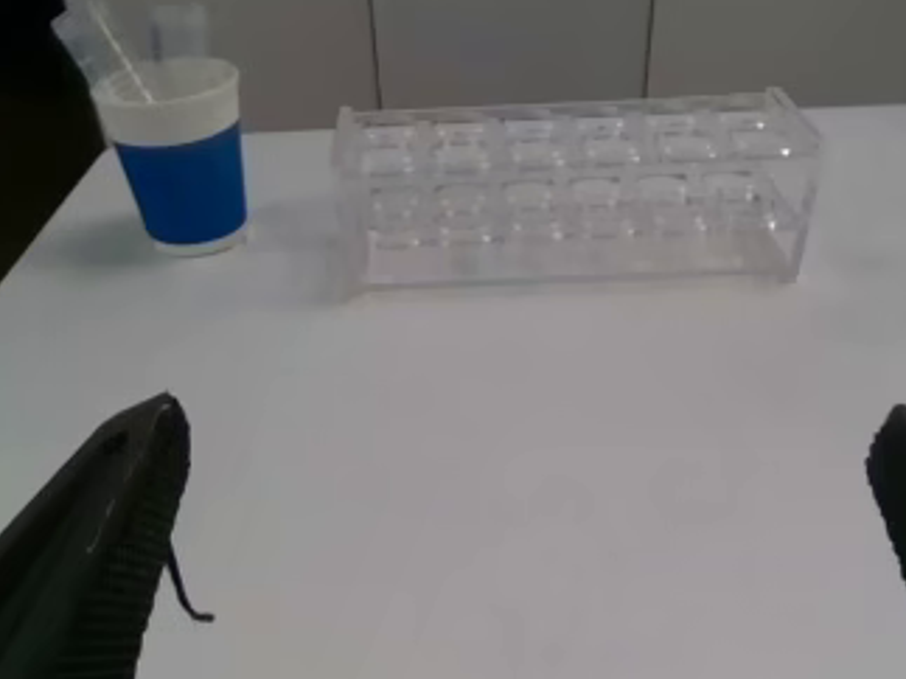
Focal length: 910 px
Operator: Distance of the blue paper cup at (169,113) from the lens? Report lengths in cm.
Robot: about 46.4 centimeters
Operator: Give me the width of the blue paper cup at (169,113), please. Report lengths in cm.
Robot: about 6.3 centimeters
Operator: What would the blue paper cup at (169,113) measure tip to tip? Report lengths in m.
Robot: about 0.105 meters
